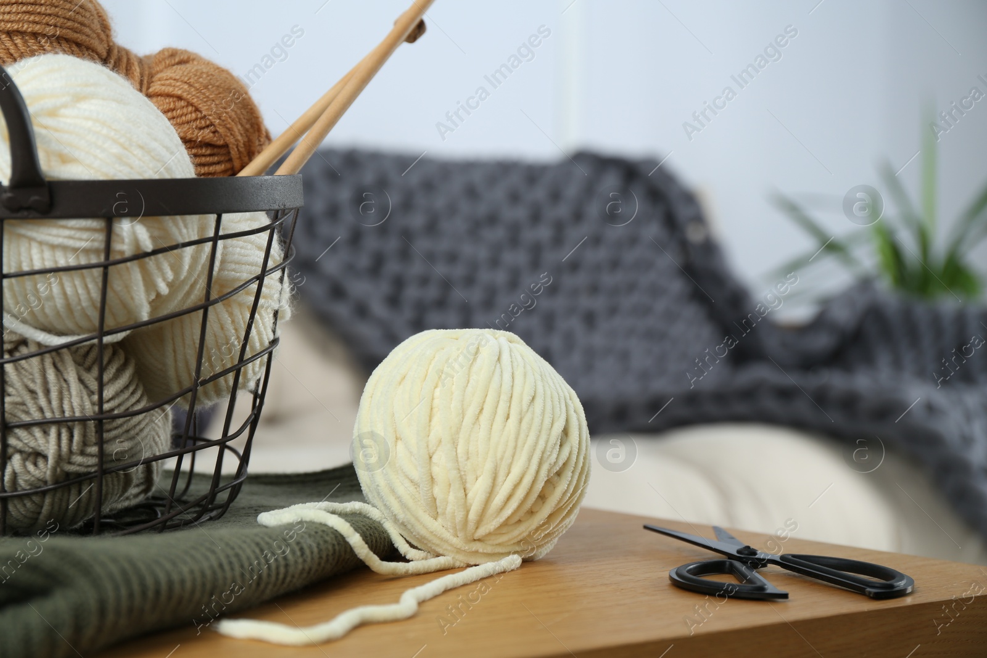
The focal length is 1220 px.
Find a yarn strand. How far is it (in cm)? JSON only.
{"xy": [364, 613], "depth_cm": 45.6}
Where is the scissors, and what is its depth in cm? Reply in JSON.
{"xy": [791, 562], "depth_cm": 53.5}
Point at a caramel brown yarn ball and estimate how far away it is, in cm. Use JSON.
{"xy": [205, 110], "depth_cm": 52.7}
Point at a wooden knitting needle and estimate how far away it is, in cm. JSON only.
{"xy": [310, 118], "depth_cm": 55.6}
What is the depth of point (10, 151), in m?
0.445
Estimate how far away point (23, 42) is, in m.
0.515
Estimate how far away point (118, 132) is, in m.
0.467
